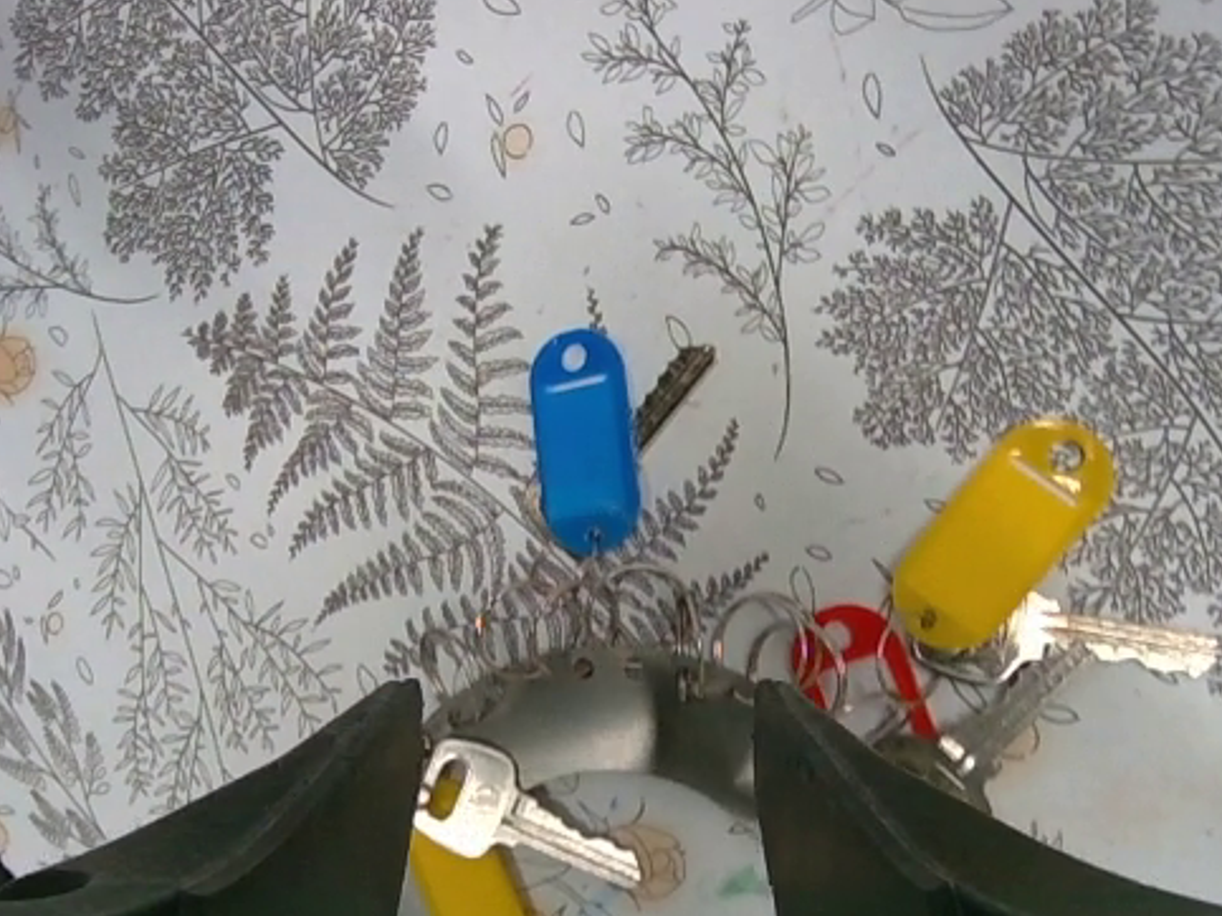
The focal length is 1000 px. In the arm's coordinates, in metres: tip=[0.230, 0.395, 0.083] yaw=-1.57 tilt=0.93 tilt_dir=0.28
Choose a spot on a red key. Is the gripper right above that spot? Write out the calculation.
Red key: at (871, 631)
Spot straight below the gripper: (692, 671)
Gap right in the picture ≈ 0.036 m
Gap up in the picture ≈ 0.009 m
Picture right, in the arm's axes = (cos(yaw), sin(yaw)) = (cos(-1.57), sin(-1.57)) = (0.001, -1.000)
Picture up, in the arm's axes = (-sin(yaw), cos(yaw)) = (1.000, 0.001)
Move = gap right × picture right + gap up × picture up = 0.036 × (0.001, -1.000) + 0.009 × (1.000, 0.001) = (0.009, -0.036) m
Target = tip + move = (0.230, 0.395) + (0.009, -0.036) = (0.239, 0.359) m
Distance to move = √(0.009² + (-0.036)²) = 0.037 m
Lined up (within 0.02 m)? 0.037 ≥ 0.02, so no
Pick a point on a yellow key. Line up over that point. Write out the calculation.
Yellow key: at (1043, 479)
Spot straight below the gripper: (692, 671)
Gap right in the picture ≈ 0.067 m
Gap up in the picture ≈ 0.038 m
Picture right, in the arm's axes = (cos(yaw), sin(yaw)) = (cos(-1.57), sin(-1.57)) = (0.001, -1.000)
Picture up, in the arm's axes = (-sin(yaw), cos(yaw)) = (1.000, 0.001)
Move = gap right × picture right + gap up × picture up = 0.067 × (0.001, -1.000) + 0.038 × (1.000, 0.001) = (0.038, -0.067) m
Target = tip + move = (0.230, 0.395) + (0.038, -0.067) = (0.268, 0.328) m
Distance to move = √(0.038² + (-0.067)²) = 0.077 m
Lined up before the move (within 0.02 m)? 0.077 ≥ 0.02, so no
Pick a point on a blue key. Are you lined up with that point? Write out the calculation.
Blue key: at (578, 375)
Spot straight below the gripper: (692, 671)
Gap right in the picture ≈ -0.024 m
Gap up in the picture ≈ 0.063 m
Picture right, in the arm's axes = (cos(yaw), sin(yaw)) = (cos(-1.57), sin(-1.57)) = (0.001, -1.000)
Picture up, in the arm's axes = (-sin(yaw), cos(yaw)) = (1.000, 0.001)
Move = gap right × picture right + gap up × picture up = -0.024 × (0.001, -1.000) + 0.063 × (1.000, 0.001) = (0.063, 0.024) m
Target = tip + move = (0.230, 0.395) + (0.063, 0.024) = (0.293, 0.419) m
Distance to move = √(0.063² + 0.024²) = 0.067 m
Lined up (within 0.02 m)? 0.067 ≥ 0.02, so no
